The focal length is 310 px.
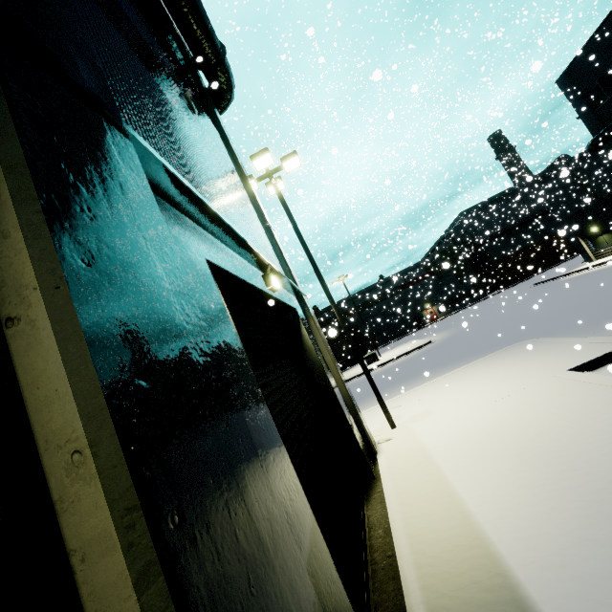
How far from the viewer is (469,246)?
61.1 meters

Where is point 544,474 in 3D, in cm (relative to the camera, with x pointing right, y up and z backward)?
(356, -252, -457)

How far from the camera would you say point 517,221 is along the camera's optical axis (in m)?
55.2

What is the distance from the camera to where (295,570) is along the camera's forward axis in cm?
152

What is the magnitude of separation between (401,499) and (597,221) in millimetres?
34830

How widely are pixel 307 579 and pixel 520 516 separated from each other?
3.93 metres

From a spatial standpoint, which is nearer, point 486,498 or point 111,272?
point 111,272

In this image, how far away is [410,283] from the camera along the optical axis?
5653 centimetres

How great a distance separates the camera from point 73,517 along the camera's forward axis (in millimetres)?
864

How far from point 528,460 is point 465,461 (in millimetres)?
1132

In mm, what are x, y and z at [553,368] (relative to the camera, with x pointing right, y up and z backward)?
(6791, -1721, -8406)

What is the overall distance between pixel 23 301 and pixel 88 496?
2.06ft

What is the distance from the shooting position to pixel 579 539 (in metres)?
3.34

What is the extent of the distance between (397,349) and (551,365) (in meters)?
26.6

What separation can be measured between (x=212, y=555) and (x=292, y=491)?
1.55m

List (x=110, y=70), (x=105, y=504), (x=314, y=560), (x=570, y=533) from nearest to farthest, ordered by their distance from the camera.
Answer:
(x=105, y=504) → (x=314, y=560) → (x=110, y=70) → (x=570, y=533)

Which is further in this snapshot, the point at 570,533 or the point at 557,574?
the point at 570,533

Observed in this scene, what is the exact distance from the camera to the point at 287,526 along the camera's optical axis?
1.66 m

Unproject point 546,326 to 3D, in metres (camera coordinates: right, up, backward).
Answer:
(11.43, -0.98, -14.54)

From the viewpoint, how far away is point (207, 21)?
9281 mm

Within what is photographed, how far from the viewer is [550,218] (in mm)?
54406

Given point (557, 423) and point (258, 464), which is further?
point (557, 423)

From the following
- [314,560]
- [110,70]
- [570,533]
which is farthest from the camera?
[570,533]
